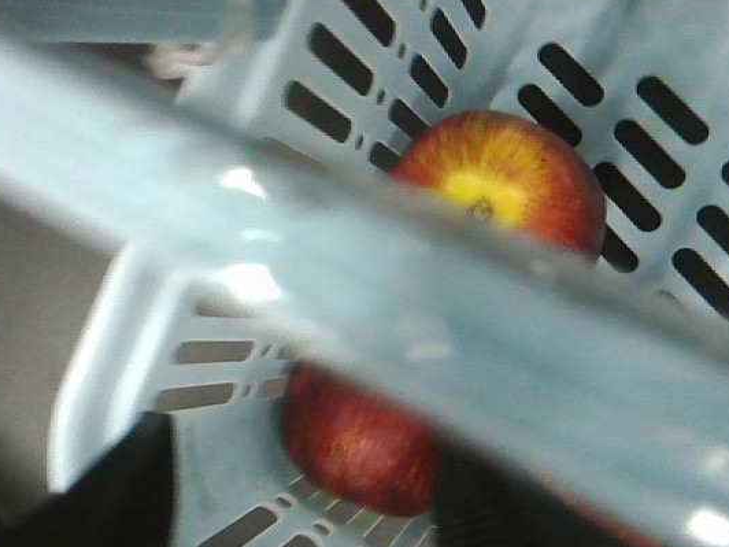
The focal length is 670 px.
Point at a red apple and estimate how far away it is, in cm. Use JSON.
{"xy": [492, 162], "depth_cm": 23.8}
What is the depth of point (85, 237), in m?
0.376
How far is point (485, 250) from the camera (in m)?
0.071
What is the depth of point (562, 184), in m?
0.232
